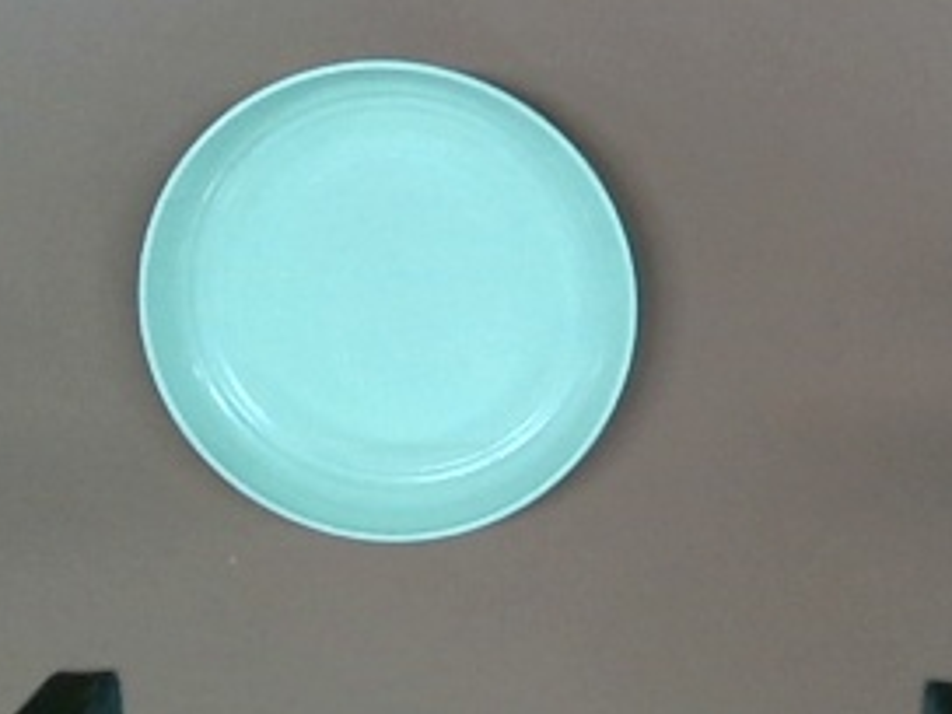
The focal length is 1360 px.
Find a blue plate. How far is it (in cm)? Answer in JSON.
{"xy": [386, 264], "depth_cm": 55.9}
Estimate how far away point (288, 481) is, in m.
0.566
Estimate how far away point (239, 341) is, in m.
0.564
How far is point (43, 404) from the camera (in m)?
0.578
